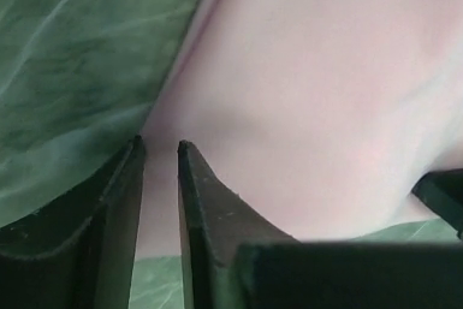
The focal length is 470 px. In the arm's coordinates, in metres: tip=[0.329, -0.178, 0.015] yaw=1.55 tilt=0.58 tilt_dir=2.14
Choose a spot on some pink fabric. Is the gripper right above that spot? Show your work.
Pink fabric: pixel (374, 43)
Where the gripper would land: (150, 141)
Error right in the picture ≈ 0.089 m
Error up in the picture ≈ 0.018 m
Picture right, in the arm's axes = (cos(yaw), sin(yaw)) = (cos(1.55), sin(1.55)) = (0.021, 1.000)
Picture up, in the arm's axes = (-sin(yaw), cos(yaw)) = (-1.000, 0.021)
Move = error right * picture right + error up * picture up = 0.089 * (0.021, 1.000) + 0.018 * (-1.000, 0.021) = (-0.016, 0.089) m
Target = tip + move = (0.329, -0.178) + (-0.016, 0.089) = (0.313, -0.089) m
Length of the move = sqrt((-0.016)^2 + 0.089^2) = 0.090 m
Lined up (within 0.02 m)? 0.090 >= 0.02, so no
